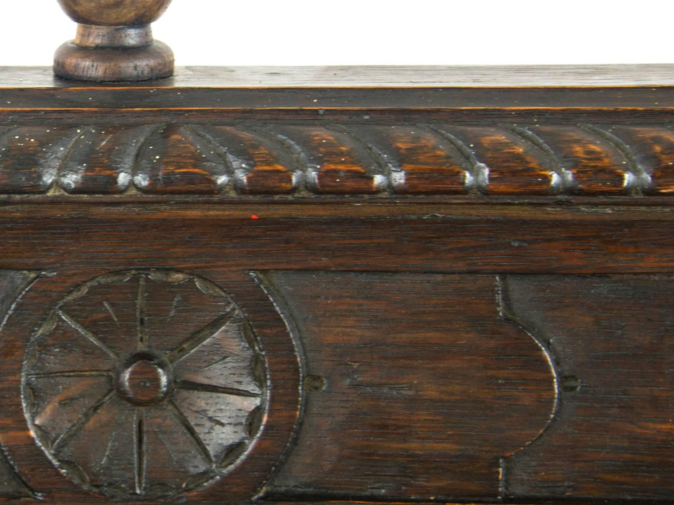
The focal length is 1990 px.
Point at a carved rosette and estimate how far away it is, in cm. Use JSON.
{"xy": [146, 384], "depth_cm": 57.2}
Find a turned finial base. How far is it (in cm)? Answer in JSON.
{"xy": [113, 55], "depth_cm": 59.3}
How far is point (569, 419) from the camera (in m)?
0.58
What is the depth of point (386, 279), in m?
0.57
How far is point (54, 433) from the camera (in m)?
0.58
